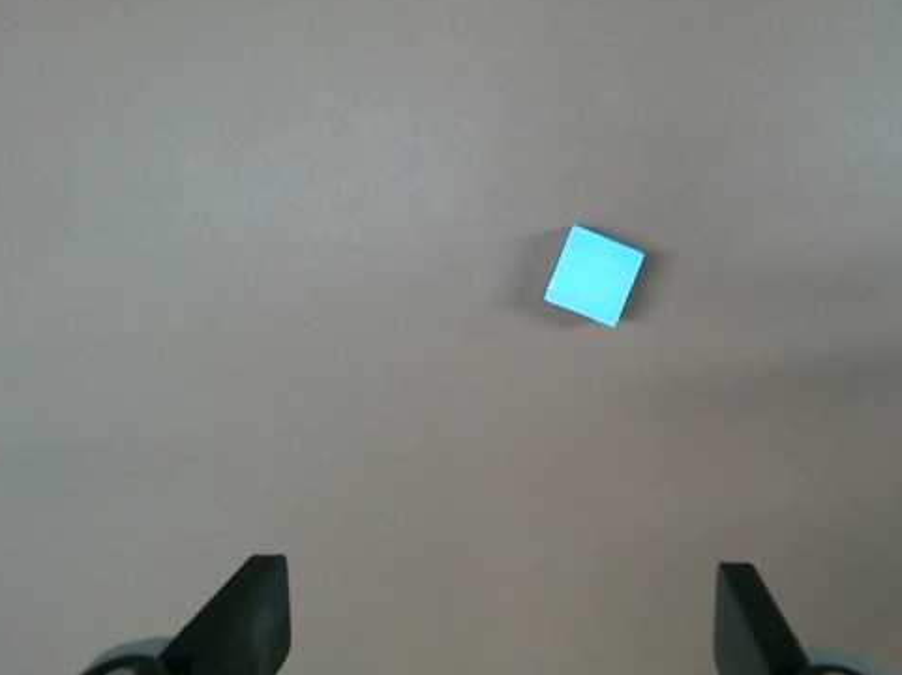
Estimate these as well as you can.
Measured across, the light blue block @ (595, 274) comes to 5.7 centimeters.
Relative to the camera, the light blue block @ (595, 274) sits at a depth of 55.4 centimeters.
